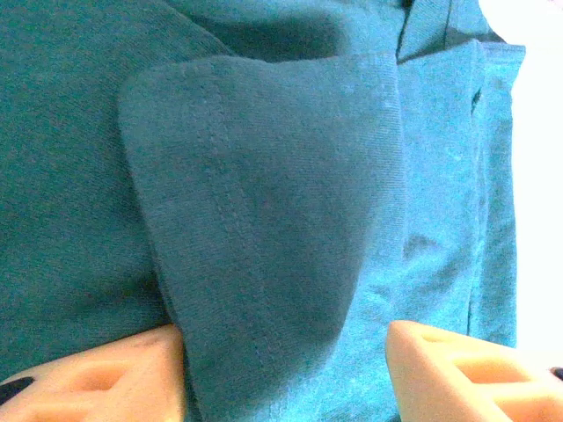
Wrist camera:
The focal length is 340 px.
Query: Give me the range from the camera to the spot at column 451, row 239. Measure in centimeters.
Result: 16.0 cm or so.
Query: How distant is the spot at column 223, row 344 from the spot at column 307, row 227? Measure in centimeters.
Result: approx 3.6 cm
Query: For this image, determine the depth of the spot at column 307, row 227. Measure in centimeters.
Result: Somewhere near 9.1 cm.
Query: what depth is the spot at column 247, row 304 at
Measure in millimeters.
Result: Approximately 85 mm.
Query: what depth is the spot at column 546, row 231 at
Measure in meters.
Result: Close to 0.245 m.
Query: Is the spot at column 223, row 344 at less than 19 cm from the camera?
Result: Yes
